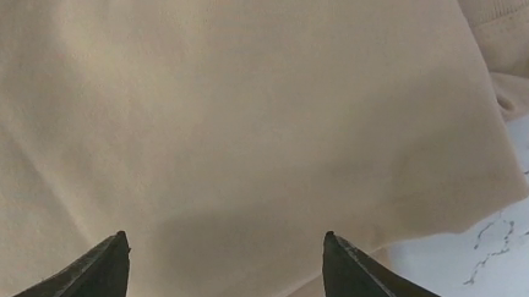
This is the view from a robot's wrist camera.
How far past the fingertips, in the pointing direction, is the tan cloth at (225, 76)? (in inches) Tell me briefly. Close to 1.8 inches.
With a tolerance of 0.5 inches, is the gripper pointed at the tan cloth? No
